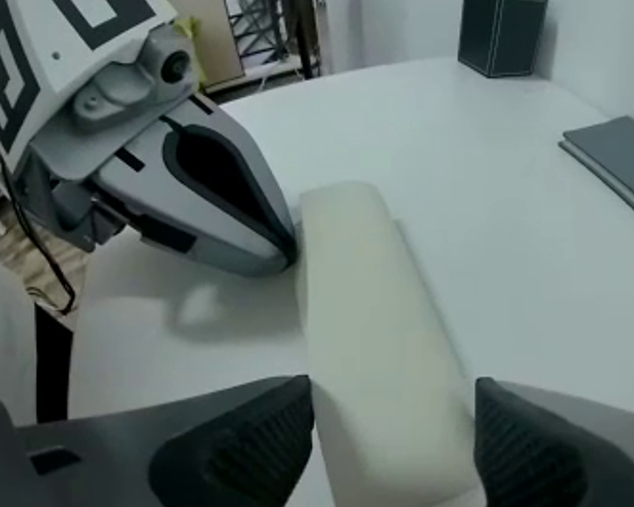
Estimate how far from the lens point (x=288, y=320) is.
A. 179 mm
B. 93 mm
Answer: A. 179 mm
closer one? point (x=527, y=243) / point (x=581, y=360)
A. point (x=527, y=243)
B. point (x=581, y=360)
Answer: B. point (x=581, y=360)
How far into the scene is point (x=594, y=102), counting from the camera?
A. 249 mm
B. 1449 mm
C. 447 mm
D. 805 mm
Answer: A. 249 mm
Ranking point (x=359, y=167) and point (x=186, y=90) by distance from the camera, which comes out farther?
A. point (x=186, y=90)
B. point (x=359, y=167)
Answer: B. point (x=359, y=167)
